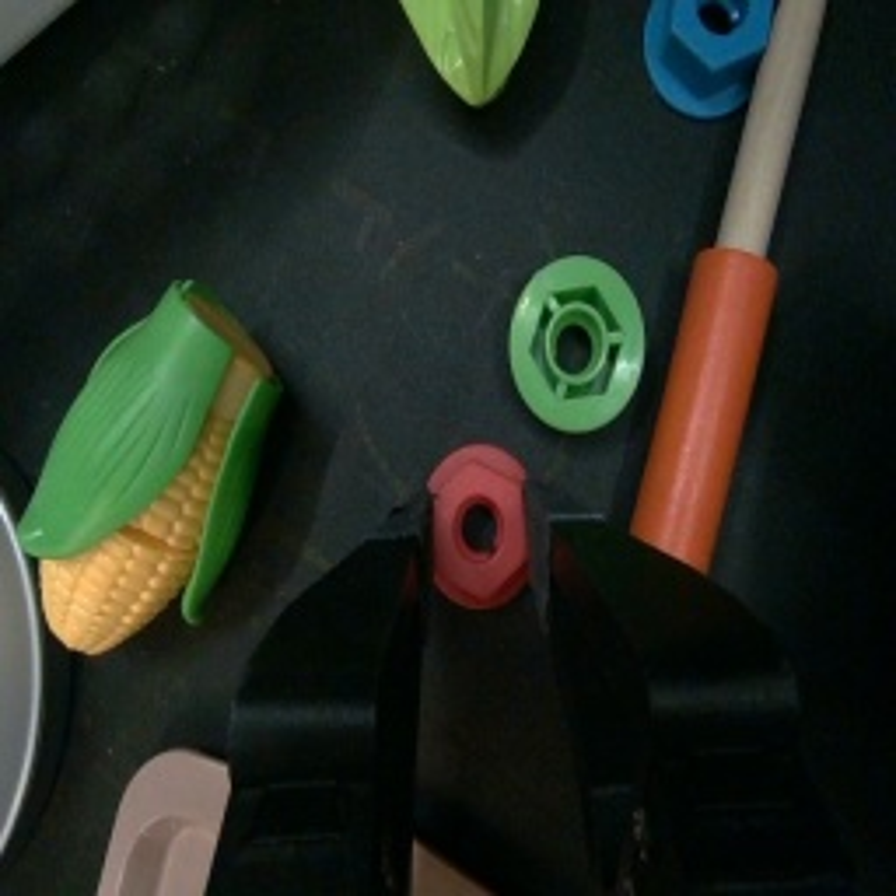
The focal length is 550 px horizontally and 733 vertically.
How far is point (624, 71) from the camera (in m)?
0.147
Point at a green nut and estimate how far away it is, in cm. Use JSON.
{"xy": [575, 330], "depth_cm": 14.3}
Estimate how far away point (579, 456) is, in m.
0.145
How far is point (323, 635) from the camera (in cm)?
8.2
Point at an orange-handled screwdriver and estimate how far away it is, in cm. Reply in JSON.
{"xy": [691, 460], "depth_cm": 13.0}
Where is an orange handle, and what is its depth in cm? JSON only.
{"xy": [680, 509], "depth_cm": 13.0}
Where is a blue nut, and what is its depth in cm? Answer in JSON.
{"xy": [701, 57], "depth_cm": 13.6}
